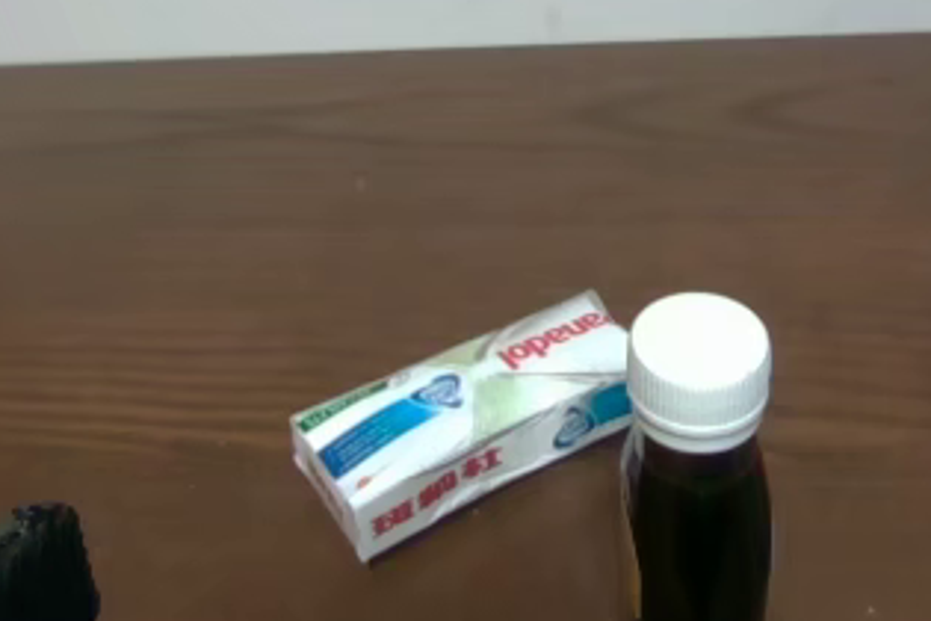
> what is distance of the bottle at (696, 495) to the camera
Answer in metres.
It's roughly 0.200 metres from the lens.
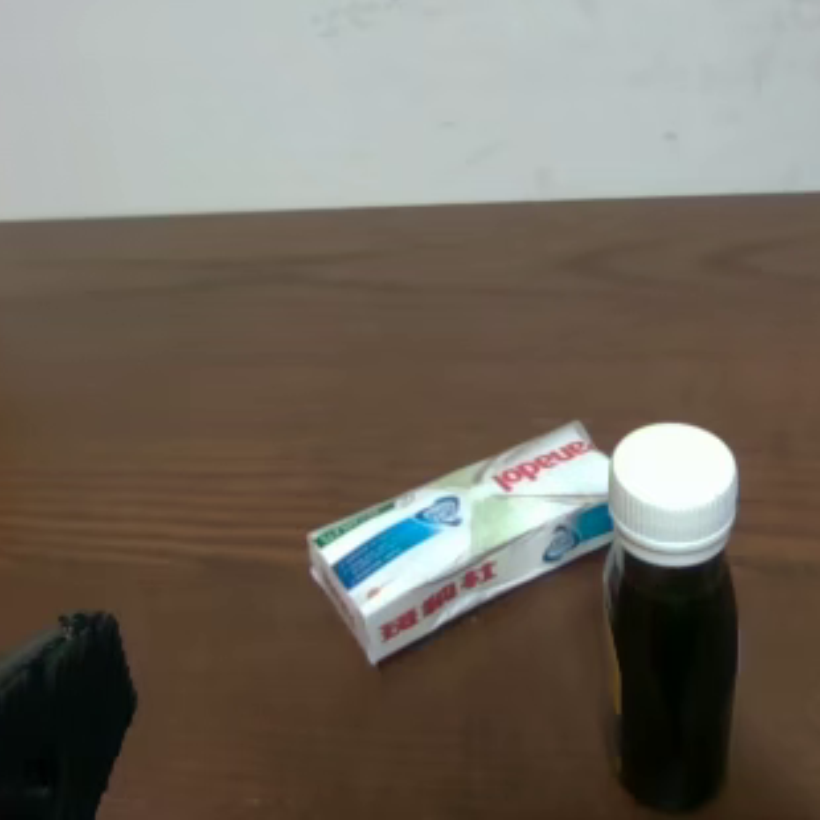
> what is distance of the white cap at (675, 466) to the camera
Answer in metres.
It's roughly 0.197 metres from the lens.
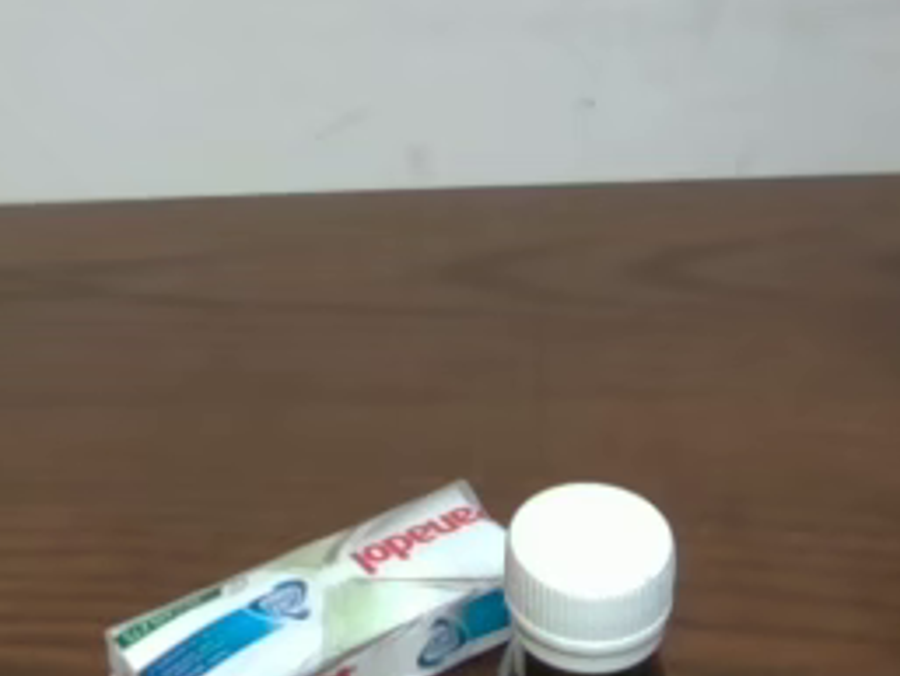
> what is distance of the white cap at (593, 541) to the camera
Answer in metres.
It's roughly 0.197 metres from the lens.
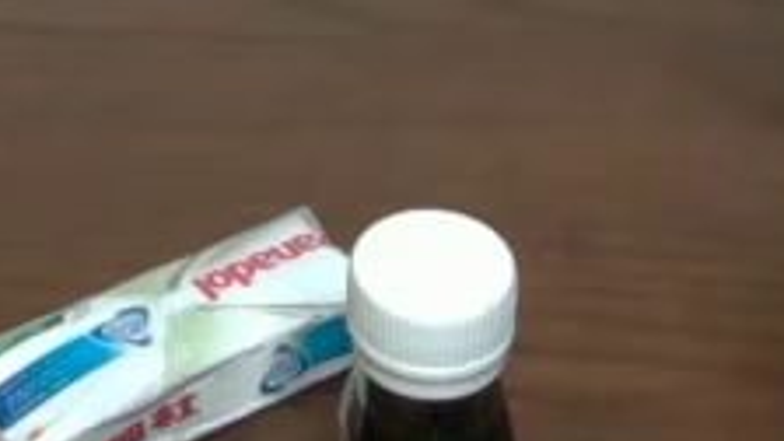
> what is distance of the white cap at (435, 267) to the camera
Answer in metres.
It's roughly 0.197 metres from the lens.
